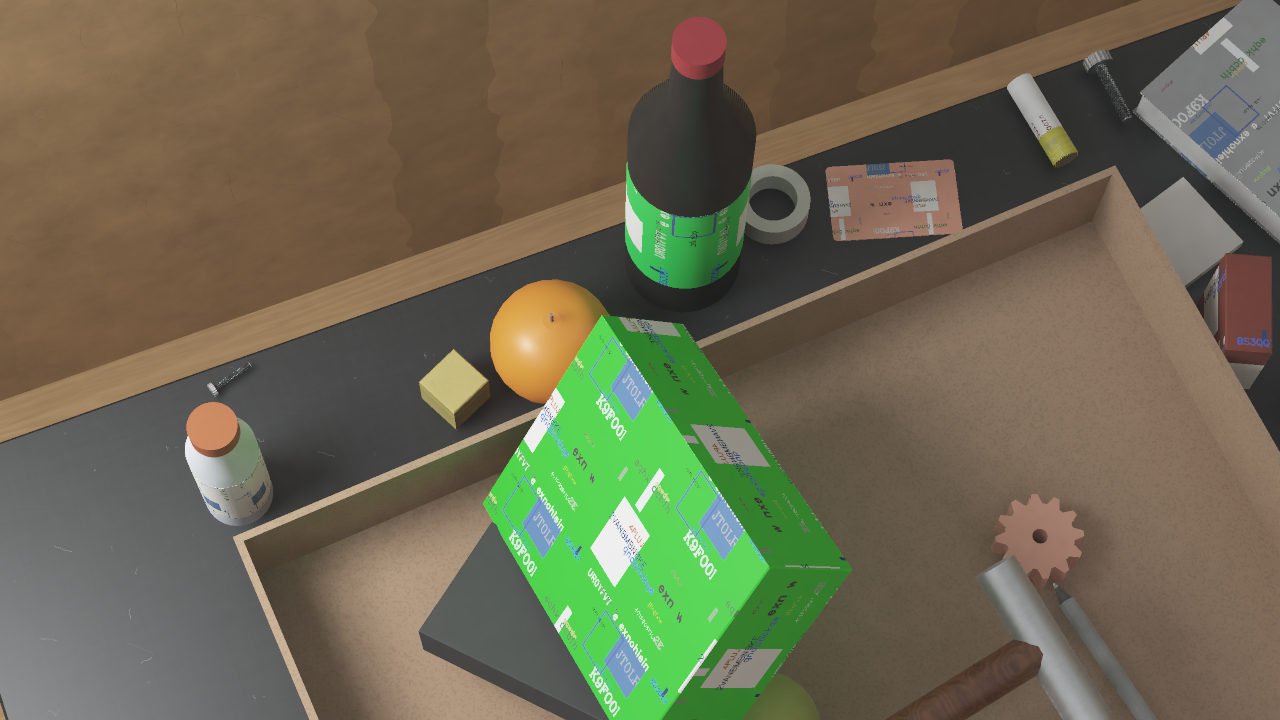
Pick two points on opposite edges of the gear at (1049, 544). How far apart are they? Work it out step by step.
Real size ≈ 5.4 cm
Edges: (1007, 510), (1074, 565)
Size in pixels = √((1074 - 1007)² + (565 - 510)²) = 87 px
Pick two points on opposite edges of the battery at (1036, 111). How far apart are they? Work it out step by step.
Real size ≈ 6.8 cm
Edges: (1017, 78), (1067, 162)
Size in pixels = √((1067 - 1017)² + (162 - 78)²) = 98 px
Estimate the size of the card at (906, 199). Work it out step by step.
Real size ≈ 8.6 cm
Edges: (829, 204), (957, 196)
Size in pixels = √((957 - 829)² + (204 - 196)²) = 128 px
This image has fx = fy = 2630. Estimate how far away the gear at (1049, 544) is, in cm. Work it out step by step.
Depth = focal length · real size / size in pixels = 2630 · 5.4 / 87 = 163.2 cm
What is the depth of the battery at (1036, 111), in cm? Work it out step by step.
Depth = focal length · real size / size in pixels = 2630 · 6.8 / 98 = 182.5 cm
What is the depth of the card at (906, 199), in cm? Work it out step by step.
Depth = focal length · real size / size in pixels = 2630 · 8.6 / 128 = 176.7 cm
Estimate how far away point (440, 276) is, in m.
2.377
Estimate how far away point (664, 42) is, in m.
2.188
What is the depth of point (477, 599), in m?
1.570
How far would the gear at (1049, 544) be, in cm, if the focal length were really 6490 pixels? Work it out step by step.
Depth = focal length · real size / size in pixels = 6490 · 5.4 / 87 = 402.8 cm
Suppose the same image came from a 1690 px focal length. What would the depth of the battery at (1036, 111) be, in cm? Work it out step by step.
Depth = focal length · real size / size in pixels = 1690 · 6.8 / 98 = 117.3 cm
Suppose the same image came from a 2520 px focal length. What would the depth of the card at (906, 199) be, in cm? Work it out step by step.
Depth = focal length · real size / size in pixels = 2520 · 8.6 / 128 = 169.3 cm
